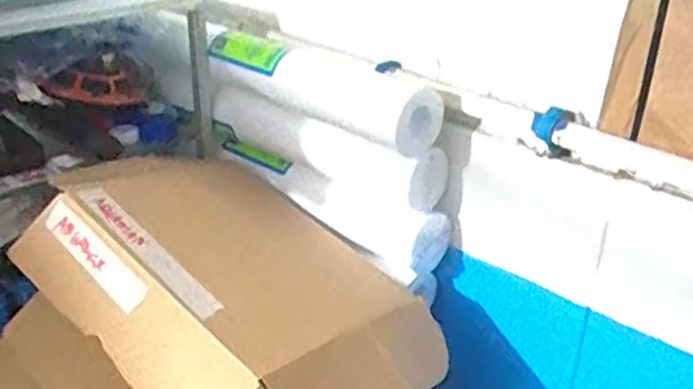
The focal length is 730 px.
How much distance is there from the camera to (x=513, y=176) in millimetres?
656

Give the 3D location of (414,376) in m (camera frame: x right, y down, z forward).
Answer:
(0.056, 0.149, 0.601)

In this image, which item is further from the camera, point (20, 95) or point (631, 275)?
point (20, 95)

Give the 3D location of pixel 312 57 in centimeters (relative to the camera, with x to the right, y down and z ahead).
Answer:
(-3.4, -13.6, 72.9)

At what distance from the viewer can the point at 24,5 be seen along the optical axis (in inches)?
28.92

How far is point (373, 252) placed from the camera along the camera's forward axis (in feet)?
2.387

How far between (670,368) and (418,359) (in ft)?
0.708

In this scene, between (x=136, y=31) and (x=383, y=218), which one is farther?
(x=136, y=31)

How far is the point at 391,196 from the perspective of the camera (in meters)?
0.725

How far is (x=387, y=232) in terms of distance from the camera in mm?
724

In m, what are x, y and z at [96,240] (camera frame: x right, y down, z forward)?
(-0.220, 0.041, 0.647)

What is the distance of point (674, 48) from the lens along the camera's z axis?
1.716ft

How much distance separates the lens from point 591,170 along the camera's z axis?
608 mm

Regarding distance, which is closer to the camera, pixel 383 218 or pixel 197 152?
pixel 383 218

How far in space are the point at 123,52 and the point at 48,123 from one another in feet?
0.408

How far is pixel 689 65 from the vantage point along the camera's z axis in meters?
0.516

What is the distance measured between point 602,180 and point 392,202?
0.674 feet

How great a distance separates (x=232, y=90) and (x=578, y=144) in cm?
39.6

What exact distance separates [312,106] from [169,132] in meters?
0.223

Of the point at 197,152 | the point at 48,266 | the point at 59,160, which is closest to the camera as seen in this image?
the point at 48,266

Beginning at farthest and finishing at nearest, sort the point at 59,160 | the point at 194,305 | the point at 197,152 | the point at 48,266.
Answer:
1. the point at 197,152
2. the point at 59,160
3. the point at 48,266
4. the point at 194,305

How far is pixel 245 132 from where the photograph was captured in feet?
2.705

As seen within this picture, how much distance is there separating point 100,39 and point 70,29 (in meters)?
0.055
